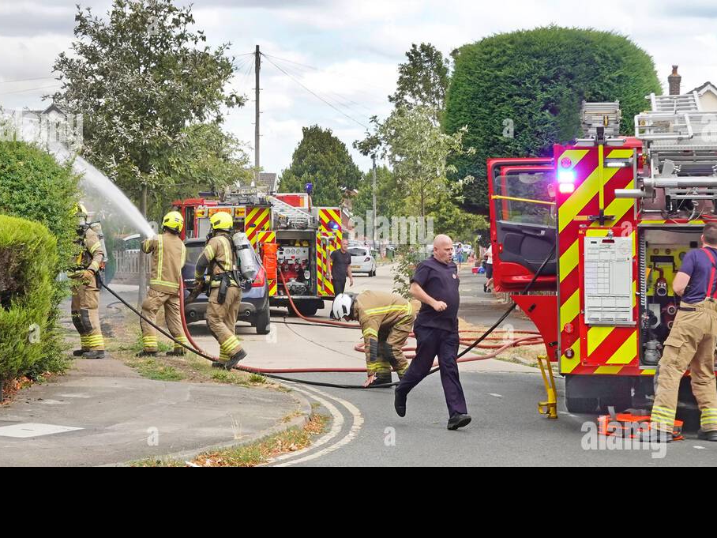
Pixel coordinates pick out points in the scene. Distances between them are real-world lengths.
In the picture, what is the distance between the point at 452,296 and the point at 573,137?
12558 mm

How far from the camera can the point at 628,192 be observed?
29.5 feet

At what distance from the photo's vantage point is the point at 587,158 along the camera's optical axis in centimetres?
943

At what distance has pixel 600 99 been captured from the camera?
21.3 metres

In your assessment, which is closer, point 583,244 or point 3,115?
point 583,244

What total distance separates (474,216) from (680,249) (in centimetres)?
2010

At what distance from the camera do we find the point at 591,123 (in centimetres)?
997

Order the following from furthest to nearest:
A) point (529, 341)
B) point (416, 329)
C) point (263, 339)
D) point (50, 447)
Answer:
point (263, 339) → point (529, 341) → point (416, 329) → point (50, 447)

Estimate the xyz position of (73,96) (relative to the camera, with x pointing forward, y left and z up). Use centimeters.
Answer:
(1939, 507, 306)

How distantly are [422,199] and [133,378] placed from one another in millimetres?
12730

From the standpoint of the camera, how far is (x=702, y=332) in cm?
870

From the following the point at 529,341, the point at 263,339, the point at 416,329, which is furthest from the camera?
the point at 263,339

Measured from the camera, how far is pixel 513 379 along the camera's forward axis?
1328 centimetres

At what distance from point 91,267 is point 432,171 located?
34.9 feet

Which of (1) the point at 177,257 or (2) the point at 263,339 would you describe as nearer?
(1) the point at 177,257

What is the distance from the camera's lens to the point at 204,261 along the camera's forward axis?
43.5ft

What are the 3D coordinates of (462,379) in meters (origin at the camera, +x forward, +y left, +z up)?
(13.15, -1.26, -1.35)

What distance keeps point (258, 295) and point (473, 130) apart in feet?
22.9

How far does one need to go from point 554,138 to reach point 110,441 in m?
14.9

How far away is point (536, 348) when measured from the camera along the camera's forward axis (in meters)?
16.9

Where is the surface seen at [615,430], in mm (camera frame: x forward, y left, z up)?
(9018, -2154, -1350)

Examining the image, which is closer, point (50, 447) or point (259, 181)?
point (50, 447)

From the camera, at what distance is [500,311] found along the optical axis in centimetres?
2449
